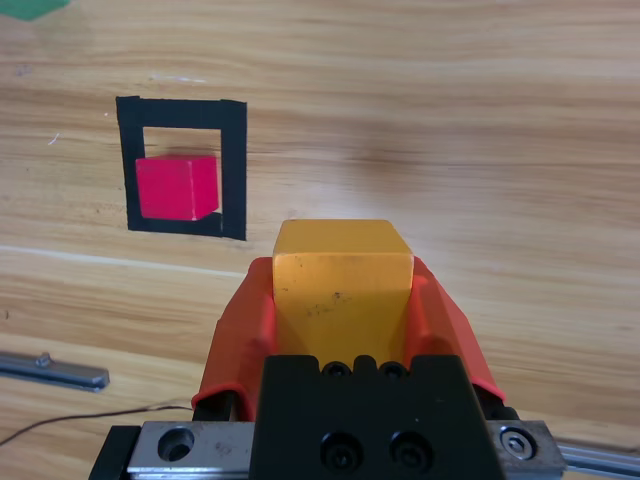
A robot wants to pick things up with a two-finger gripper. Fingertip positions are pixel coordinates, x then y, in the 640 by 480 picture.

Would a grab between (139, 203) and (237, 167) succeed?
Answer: Yes

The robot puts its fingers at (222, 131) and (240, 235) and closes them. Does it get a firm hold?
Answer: No

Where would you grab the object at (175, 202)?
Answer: [[134, 183], [240, 187]]

